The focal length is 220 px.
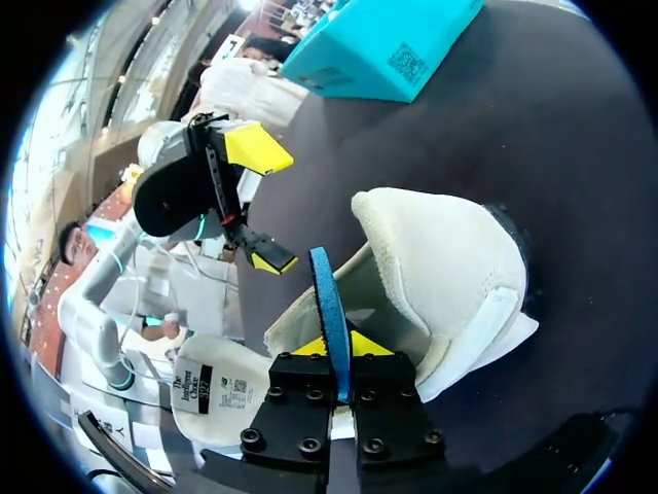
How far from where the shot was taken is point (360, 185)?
0.854 feet

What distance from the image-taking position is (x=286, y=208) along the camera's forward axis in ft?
1.46

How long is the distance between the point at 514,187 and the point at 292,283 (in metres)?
0.33

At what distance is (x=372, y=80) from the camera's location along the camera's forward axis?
205 mm

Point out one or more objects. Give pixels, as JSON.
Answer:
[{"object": "insole", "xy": [327, 303]}]

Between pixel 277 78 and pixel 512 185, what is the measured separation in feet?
4.57

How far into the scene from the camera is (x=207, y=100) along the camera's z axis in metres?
0.89

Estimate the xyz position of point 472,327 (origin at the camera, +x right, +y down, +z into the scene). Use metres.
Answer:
(0.043, 0.025, 0.061)

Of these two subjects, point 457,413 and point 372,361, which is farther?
point 457,413

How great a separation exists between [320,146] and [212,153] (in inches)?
10.89

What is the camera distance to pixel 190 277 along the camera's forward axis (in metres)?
0.77

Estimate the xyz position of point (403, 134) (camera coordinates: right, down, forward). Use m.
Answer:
(0.069, -0.136, 0.216)

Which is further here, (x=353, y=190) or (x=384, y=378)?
(x=353, y=190)

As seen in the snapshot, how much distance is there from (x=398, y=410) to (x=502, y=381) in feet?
0.34

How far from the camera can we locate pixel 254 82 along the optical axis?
2.948ft

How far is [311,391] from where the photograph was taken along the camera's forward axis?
64 millimetres

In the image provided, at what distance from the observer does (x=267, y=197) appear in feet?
1.95

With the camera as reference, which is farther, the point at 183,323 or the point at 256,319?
the point at 183,323
